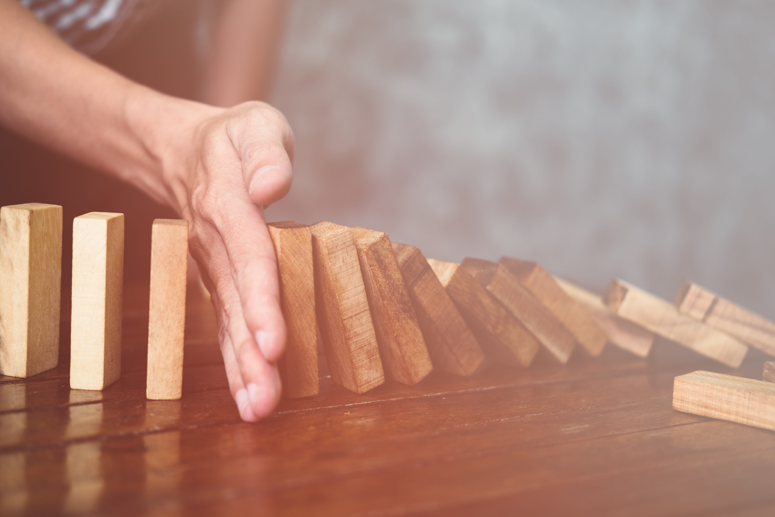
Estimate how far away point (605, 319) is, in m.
0.759
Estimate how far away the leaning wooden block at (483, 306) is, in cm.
71.6
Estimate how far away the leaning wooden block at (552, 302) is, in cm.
74.3
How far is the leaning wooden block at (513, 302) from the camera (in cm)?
72.9
